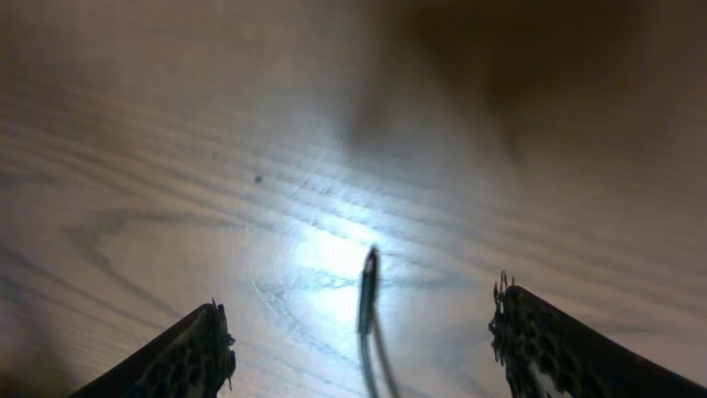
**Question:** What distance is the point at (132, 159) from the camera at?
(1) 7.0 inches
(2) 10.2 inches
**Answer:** 1

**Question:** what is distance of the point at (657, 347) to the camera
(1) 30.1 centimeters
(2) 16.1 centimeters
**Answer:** 2

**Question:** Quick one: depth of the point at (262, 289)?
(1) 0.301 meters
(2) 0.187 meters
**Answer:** 2

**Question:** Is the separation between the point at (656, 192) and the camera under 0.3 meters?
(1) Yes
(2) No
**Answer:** 1

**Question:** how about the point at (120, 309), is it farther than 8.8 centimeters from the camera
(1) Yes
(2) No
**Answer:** 1

